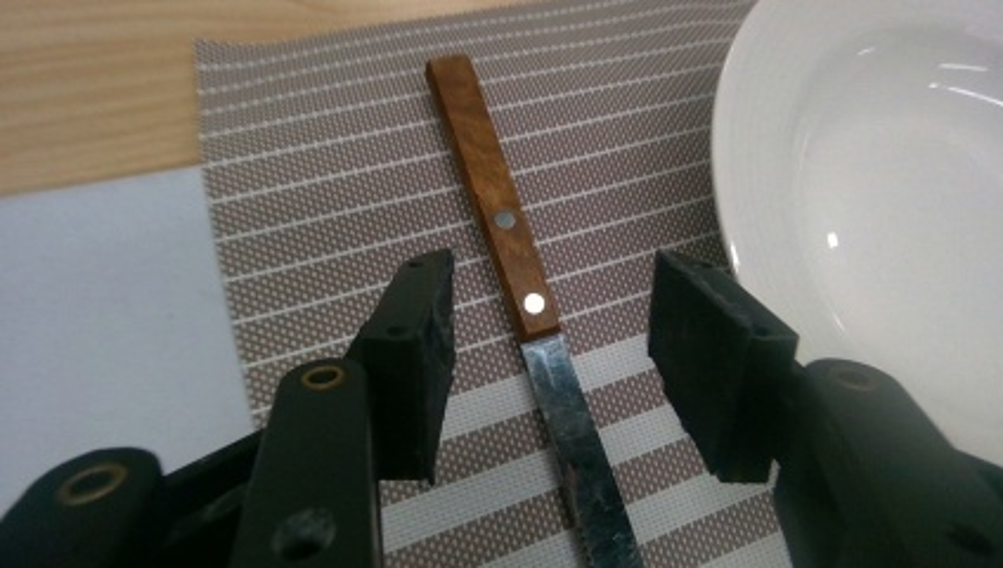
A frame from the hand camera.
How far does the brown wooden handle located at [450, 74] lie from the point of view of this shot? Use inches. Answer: about 6.8 inches
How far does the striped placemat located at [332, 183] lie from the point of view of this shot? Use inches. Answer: about 6.5 inches
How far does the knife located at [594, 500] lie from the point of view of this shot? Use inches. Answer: about 5.7 inches
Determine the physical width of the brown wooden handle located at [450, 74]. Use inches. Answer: about 0.5 inches
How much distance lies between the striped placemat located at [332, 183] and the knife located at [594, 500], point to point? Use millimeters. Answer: about 126 millimeters
